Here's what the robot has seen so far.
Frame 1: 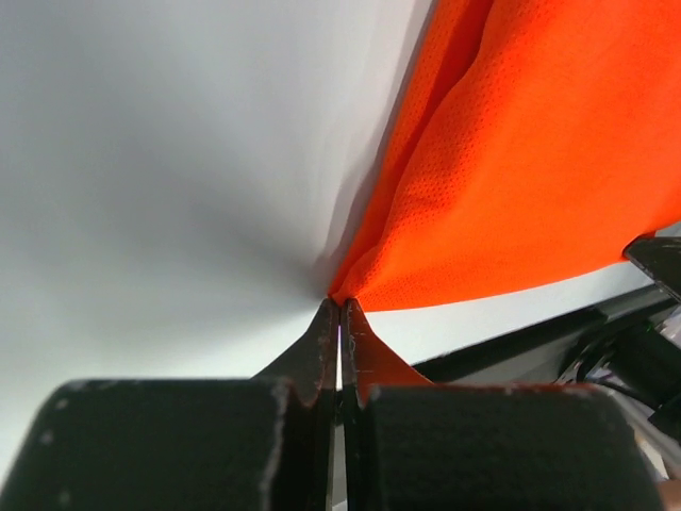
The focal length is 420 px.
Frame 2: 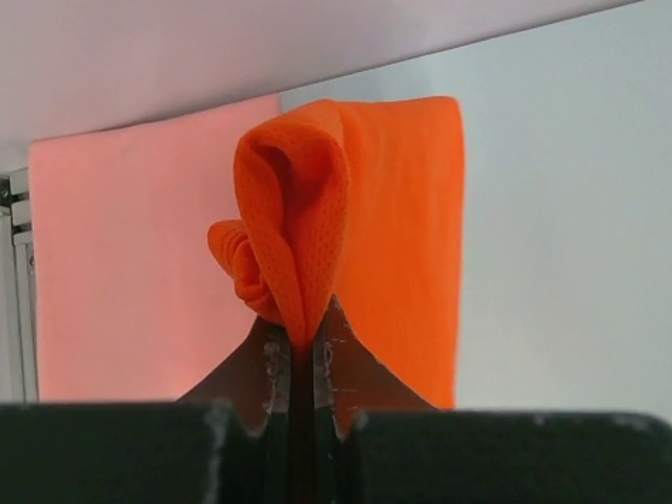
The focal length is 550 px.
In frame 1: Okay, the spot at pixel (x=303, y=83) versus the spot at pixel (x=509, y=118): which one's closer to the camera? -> The spot at pixel (x=303, y=83).
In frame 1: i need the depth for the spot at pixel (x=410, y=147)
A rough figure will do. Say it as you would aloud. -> One hundred twenty-seven millimetres.
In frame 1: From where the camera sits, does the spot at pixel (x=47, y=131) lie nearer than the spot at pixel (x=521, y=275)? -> Yes.
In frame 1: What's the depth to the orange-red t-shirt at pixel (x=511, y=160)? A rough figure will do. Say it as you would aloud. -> One hundred forty-seven millimetres.
